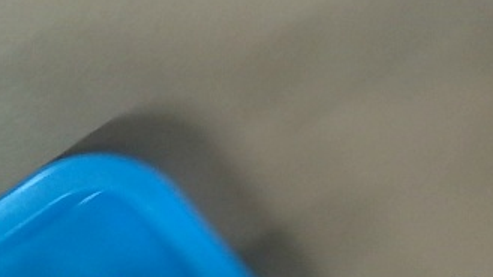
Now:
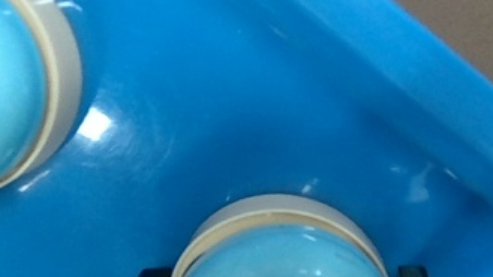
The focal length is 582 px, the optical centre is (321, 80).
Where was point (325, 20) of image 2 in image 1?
out of view
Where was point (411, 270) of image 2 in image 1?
on the gripper
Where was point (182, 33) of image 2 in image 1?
out of view
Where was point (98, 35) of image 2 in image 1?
out of view
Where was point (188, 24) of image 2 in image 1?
out of view
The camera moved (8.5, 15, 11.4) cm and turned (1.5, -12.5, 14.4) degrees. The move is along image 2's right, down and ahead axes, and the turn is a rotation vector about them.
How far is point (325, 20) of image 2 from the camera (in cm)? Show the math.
Same point in image 1: out of view, so can't triangulate
Depth by eye ≈ 12.4 cm
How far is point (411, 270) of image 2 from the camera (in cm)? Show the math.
Same point in image 1: it moves with the camera, so can't triangulate
Depth by eye ≈ 15.0 cm
